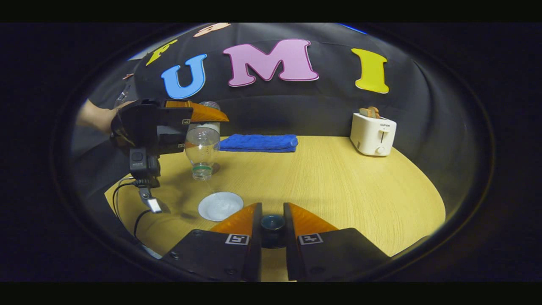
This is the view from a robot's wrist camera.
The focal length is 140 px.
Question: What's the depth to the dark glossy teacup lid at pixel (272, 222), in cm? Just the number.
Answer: 11.4

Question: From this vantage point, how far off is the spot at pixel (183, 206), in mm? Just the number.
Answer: 295

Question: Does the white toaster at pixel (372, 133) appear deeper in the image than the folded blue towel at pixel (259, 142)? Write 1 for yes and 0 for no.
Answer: 0

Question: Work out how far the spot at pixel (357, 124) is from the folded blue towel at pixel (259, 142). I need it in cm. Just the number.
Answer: 42.9

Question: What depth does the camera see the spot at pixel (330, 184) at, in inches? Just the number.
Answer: 13.0

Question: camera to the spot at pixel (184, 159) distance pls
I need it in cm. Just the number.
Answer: 57.0

